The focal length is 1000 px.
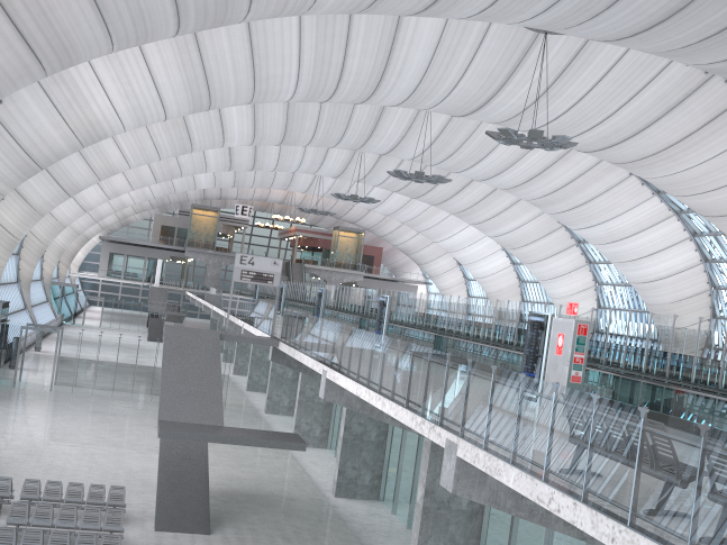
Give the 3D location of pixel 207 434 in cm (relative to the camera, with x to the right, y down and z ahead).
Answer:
(-378, 392, 2419)

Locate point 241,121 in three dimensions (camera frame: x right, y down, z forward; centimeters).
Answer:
(-767, -944, 6322)

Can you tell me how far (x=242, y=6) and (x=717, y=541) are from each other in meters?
25.3

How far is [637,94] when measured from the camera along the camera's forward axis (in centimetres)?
4696

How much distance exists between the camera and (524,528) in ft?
70.8

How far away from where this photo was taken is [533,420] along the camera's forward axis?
10975 millimetres

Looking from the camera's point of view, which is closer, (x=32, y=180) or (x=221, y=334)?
(x=221, y=334)

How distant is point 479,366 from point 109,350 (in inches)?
1594

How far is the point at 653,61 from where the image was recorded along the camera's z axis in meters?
44.9

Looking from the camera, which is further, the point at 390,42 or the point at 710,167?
the point at 710,167

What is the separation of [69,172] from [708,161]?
37.5 m

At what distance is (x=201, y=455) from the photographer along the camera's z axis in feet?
97.7

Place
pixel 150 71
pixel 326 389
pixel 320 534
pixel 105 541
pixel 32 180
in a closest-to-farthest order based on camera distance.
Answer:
pixel 105 541 → pixel 326 389 → pixel 320 534 → pixel 150 71 → pixel 32 180

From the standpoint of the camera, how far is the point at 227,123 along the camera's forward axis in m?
63.1

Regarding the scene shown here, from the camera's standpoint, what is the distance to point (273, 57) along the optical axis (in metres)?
44.5

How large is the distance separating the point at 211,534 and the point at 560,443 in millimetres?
17743

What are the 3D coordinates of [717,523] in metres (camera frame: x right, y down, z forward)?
(2.65, 1.88, 7.32)

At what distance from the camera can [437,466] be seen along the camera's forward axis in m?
23.8

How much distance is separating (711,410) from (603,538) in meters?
7.61

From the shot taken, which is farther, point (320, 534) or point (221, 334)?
point (221, 334)

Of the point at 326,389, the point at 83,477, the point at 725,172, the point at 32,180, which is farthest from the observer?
the point at 32,180

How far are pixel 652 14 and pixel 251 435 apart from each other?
18.7m

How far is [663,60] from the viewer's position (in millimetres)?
44745
